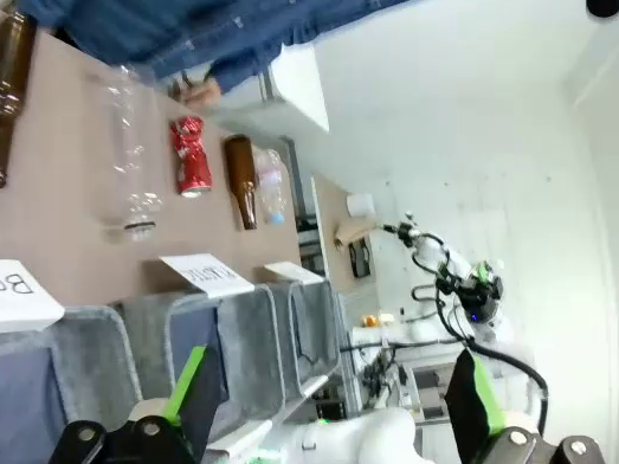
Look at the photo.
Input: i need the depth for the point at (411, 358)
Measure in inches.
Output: 96.2 in
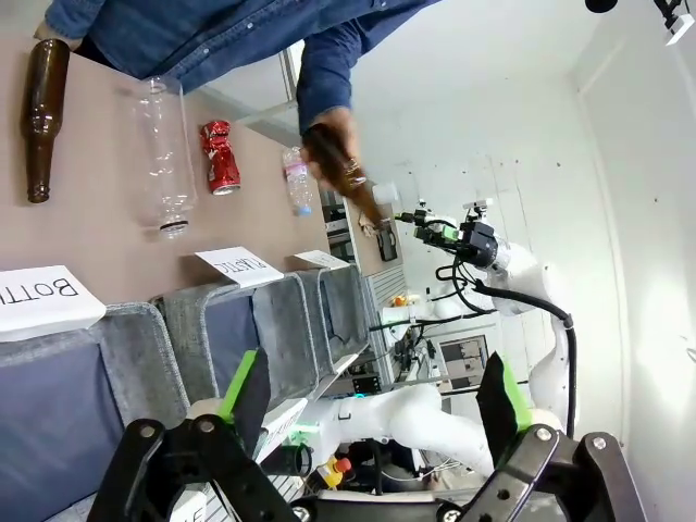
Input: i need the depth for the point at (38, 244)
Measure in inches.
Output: 13.3 in
